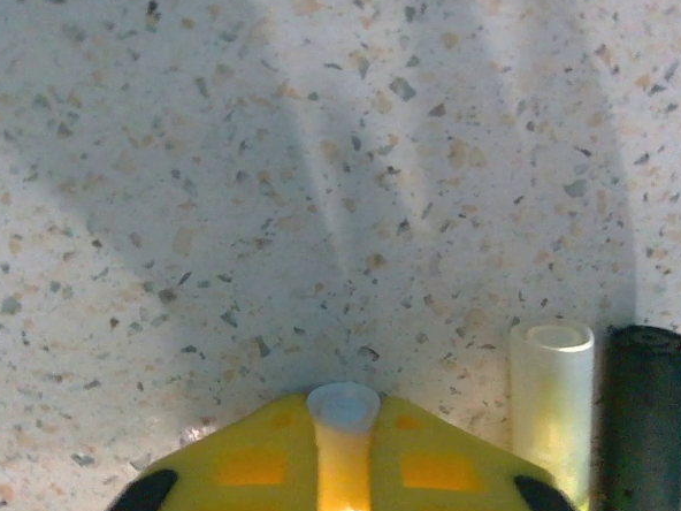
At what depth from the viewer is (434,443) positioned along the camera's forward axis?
0.231ft

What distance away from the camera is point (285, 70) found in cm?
7.9

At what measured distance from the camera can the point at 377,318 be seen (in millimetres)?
91

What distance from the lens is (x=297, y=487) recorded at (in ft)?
0.20

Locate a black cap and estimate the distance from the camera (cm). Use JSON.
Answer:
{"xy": [648, 382], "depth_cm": 8.8}

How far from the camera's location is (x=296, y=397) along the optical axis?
88 mm

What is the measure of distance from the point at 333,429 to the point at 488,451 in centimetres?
2.8

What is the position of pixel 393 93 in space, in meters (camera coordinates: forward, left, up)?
(0.082, -0.010, 0.029)

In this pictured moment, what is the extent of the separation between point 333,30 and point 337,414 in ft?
0.23

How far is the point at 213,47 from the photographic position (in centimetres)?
7.7

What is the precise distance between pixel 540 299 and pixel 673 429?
3.6 cm

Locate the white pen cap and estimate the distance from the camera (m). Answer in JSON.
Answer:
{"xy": [343, 404], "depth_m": 0.087}

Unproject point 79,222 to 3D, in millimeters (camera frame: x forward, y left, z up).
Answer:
(81, 48, 6)

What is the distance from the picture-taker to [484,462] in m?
0.07

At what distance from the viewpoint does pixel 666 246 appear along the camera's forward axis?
9.4cm

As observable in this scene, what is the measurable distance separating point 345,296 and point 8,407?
7.1 cm
